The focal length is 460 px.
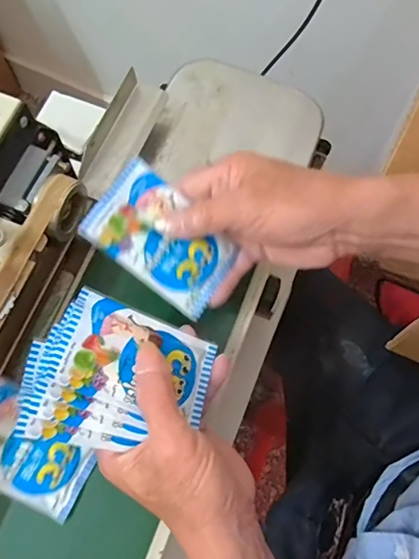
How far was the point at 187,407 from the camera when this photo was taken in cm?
30.0

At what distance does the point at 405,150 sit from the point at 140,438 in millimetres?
285

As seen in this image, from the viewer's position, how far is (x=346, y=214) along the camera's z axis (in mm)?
286

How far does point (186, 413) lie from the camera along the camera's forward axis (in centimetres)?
29.8

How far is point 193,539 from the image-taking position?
26.6 cm

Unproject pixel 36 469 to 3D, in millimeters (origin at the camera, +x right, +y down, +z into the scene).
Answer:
(-128, 141, 331)

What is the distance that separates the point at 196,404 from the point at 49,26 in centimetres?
124.7

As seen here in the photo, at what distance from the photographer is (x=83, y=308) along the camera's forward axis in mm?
289

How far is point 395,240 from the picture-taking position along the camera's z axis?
1.009 feet

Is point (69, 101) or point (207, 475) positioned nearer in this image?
point (207, 475)

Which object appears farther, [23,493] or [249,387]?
[249,387]

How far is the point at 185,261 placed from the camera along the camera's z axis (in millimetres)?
327

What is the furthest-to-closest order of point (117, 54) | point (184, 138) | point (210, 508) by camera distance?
point (117, 54) > point (184, 138) > point (210, 508)

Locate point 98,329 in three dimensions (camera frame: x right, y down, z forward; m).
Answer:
(-0.070, 0.031, 0.285)

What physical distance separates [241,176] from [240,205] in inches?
1.32

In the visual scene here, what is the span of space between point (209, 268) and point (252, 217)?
58mm

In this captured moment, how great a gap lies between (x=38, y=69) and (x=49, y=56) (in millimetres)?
86

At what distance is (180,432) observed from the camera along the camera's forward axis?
0.869 feet

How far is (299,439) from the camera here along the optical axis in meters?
0.58

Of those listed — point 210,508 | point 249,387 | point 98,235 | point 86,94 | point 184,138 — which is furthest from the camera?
point 86,94

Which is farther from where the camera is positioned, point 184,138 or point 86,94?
point 86,94

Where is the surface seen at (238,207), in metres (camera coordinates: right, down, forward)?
(0.018, -0.046, 0.294)

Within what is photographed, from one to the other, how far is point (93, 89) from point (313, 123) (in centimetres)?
114.1
